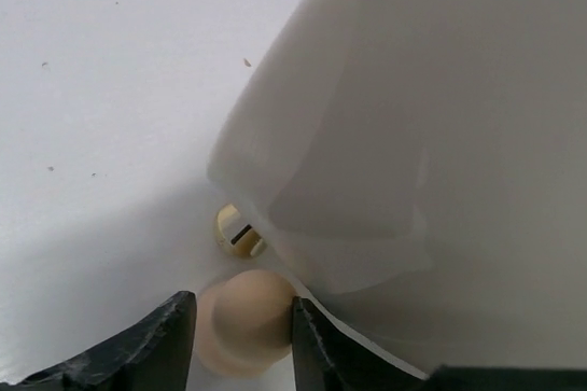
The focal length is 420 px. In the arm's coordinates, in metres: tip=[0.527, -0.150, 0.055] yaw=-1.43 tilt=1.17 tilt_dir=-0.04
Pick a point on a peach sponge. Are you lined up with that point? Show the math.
Peach sponge: pixel (245, 320)
Where the gripper would land if lowered vertically: (240, 306)
Offset right in the picture ≈ 0.001 m
Offset up in the picture ≈ -0.004 m
Picture right, in the arm's axes = (cos(yaw), sin(yaw)) = (cos(-1.43), sin(-1.43)) = (0.140, -0.990)
Picture up, in the arm's axes = (-sin(yaw), cos(yaw)) = (0.990, 0.140)
Move = offset right × picture right + offset up × picture up = 0.001 × (0.140, -0.990) + (-0.004) × (0.990, 0.140) = (-0.004, -0.002) m
Target = tip + move = (0.527, -0.150) + (-0.004, -0.002) = (0.523, -0.152) m
Distance to move = √((-0.004)² + (-0.002)²) = 0.004 m
Lined up (within 0.02 m)? 0.004 < 0.02, so yes
